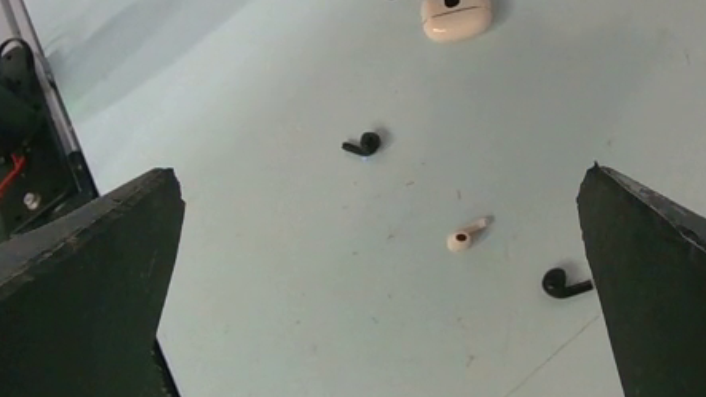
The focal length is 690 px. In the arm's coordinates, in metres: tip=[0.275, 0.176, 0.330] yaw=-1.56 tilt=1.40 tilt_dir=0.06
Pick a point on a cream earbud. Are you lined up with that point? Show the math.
Cream earbud: pixel (467, 233)
Going straight down, the gripper lands at: (534, 375)
Gap right in the image ≈ -0.033 m
Gap up in the image ≈ 0.090 m
Image right, in the arm's axes = (cos(yaw), sin(yaw)) = (cos(-1.56), sin(-1.56)) = (0.011, -1.000)
Image up, in the arm's axes = (-sin(yaw), cos(yaw)) = (1.000, 0.011)
Move = gap right · image right + gap up · image up = -0.033 · (0.011, -1.000) + 0.090 · (1.000, 0.011) = (0.090, 0.034) m
New position = tip + move = (0.275, 0.176) + (0.090, 0.034) = (0.365, 0.210) m
Distance to move = √(0.090² + 0.034²) = 0.096 m
Lined up (within 0.02 m)? 0.096 ≥ 0.02, so no
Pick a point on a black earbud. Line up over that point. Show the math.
Black earbud: pixel (364, 145)
Going straight down, the gripper lands at: (534, 375)
Gap right in the image ≈ -0.106 m
Gap up in the image ≈ 0.165 m
Image right, in the arm's axes = (cos(yaw), sin(yaw)) = (cos(-1.56), sin(-1.56)) = (0.011, -1.000)
Image up, in the arm's axes = (-sin(yaw), cos(yaw)) = (1.000, 0.011)
Move = gap right · image right + gap up · image up = -0.106 · (0.011, -1.000) + 0.165 · (1.000, 0.011) = (0.164, 0.108) m
New position = tip + move = (0.275, 0.176) + (0.164, 0.108) = (0.439, 0.284) m
Distance to move = √(0.164² + 0.108²) = 0.196 m
Lined up before the move (within 0.02 m)? 0.196 ≥ 0.02, so no
